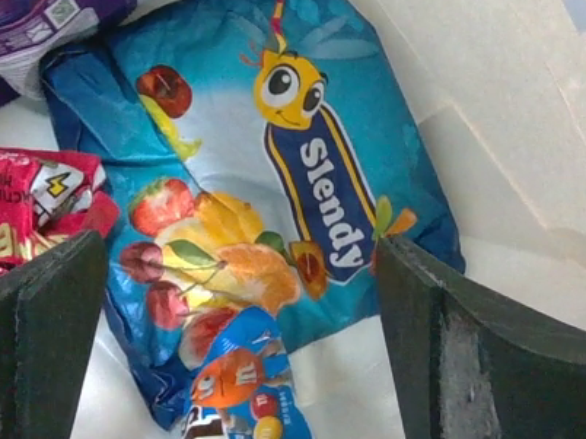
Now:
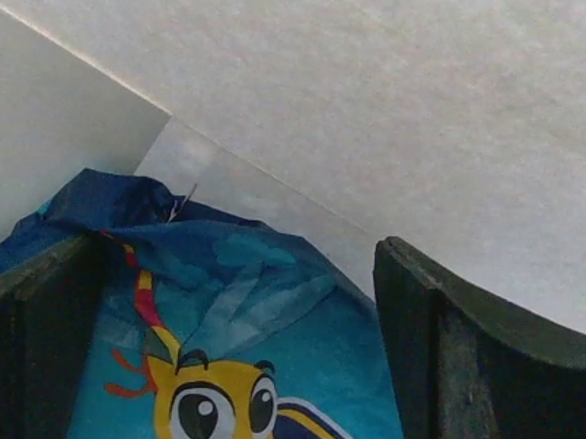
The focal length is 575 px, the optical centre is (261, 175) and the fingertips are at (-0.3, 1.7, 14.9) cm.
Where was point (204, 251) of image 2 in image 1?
out of view
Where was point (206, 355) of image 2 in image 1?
[298, 54]
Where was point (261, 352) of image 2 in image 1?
[326, 66]
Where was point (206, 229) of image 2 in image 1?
out of view
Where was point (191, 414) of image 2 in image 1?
[277, 79]
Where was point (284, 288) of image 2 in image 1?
[352, 38]
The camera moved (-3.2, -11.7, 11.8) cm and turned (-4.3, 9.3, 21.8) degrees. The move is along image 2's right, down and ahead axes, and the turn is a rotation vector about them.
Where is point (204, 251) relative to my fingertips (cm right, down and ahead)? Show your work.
In image 1: out of view, so can't triangulate
Depth ≈ 14.2 cm
Right of the camera = (x − centre x) × depth ÷ focal length = (204 − 261) × 14.2 ÷ 575 = -1.4 cm
Down from the camera = (y − centre y) × depth ÷ focal length = (251 − 175) × 14.2 ÷ 575 = 1.9 cm
Offset = (right, down, depth) − fingertips = (-1.4, 1.9, 14.2) − (-0.3, 1.7, 14.9) = (-1.1, 0.2, -0.7) cm
Is that point where the fingertips would close? yes
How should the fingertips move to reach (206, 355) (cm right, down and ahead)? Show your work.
In image 1: (298, 54)
Lens distortion: small
Corrected for the turn = (298, 54) rotated by (4.3, -9.3, -21.8) degrees = (149, 20)
Parallax in y = 20 − 355 = -335 px
Pixels from centre = 20 − 175 = -155 px
Depth = (focal length × move down − pixels from centre × move ahead) ÷ parallax = (575 × (-11.7) − (-155) × 11.8) ÷ (-335) = (-6727.5 − (-1829)) ÷ (-335) = -4898.5 ÷ (-335) = 14.6 cm
Right of the camera = (x − centre x) × depth ÷ focal length = (206 − 261) × 14.6 ÷ 575 = -1.4 cm
Down from the camera = (y − centre y) × depth ÷ focal length = (355 − 175) × 14.6 ÷ 575 = 4.6 cm
Offset = (right, down, depth) − fingertips = (-1.4, 4.6, 14.6) − (-0.3, 1.7, 14.9) = (-1.1, 2.9, -0.3) cm
Is that point where the fingertips would close? maybe
